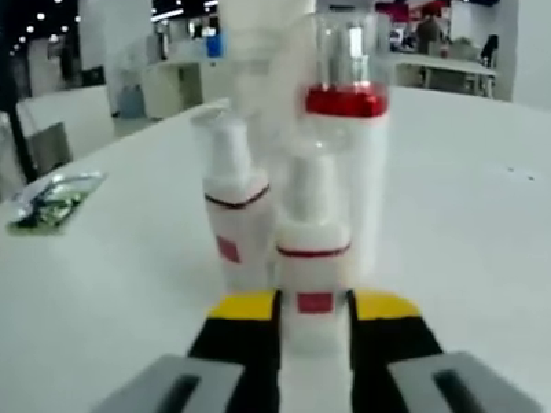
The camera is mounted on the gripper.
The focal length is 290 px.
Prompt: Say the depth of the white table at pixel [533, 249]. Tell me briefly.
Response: I'd estimate 17.2 centimeters.

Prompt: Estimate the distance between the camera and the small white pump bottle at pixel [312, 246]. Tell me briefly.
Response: It's about 10.4 centimeters away.

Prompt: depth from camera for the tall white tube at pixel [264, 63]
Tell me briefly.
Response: Approximately 13.3 centimeters.

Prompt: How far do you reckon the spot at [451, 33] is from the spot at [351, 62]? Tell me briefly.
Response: About 610.6 centimeters apart.

